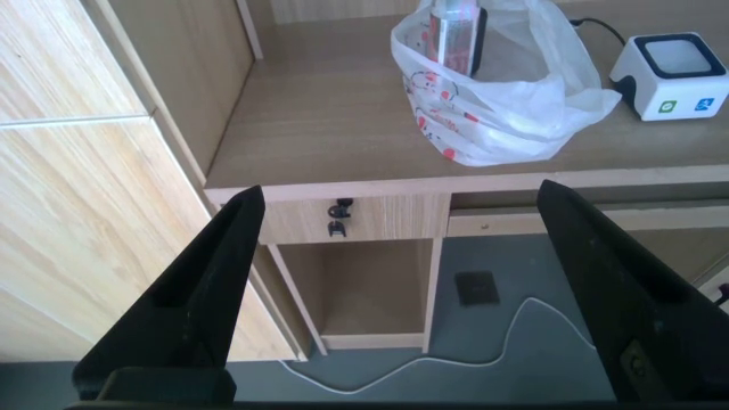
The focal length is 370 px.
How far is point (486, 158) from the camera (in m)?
0.421
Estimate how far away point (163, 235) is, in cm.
51.9
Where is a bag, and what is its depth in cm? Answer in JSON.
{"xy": [500, 97], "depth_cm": 37.5}
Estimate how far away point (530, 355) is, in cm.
96.0
